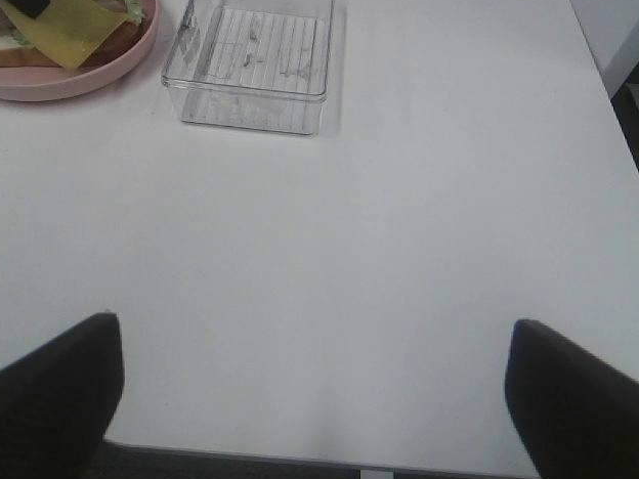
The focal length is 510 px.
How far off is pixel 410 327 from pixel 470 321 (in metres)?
0.043

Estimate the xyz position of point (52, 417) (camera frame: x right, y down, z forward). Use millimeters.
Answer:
(-46, 31, 91)

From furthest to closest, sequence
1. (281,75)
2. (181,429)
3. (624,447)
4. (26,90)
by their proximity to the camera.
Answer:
(281,75) → (26,90) → (181,429) → (624,447)

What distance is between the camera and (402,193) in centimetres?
41.4

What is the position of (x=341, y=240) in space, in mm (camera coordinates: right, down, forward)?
(17, 0, 386)

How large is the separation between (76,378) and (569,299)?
356 mm

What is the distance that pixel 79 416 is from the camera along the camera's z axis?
0.100 meters

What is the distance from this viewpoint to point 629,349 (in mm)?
355

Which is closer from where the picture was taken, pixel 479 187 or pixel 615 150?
pixel 479 187

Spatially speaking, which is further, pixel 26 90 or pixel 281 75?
pixel 281 75

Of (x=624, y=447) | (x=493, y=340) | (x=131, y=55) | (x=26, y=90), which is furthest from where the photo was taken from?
(x=131, y=55)

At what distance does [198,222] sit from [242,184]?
48 mm

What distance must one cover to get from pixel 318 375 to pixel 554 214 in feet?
0.764

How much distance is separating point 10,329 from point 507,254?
346 mm

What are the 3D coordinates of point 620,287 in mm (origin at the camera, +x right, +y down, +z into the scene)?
(221, 35, 381)

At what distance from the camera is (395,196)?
16.22 inches

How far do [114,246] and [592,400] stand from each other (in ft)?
1.115

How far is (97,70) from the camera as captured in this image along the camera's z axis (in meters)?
0.428

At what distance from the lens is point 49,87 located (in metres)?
0.418

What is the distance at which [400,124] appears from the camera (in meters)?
0.457

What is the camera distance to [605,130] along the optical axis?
1.547 ft

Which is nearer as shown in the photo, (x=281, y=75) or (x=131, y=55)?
(x=131, y=55)

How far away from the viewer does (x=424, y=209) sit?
407mm
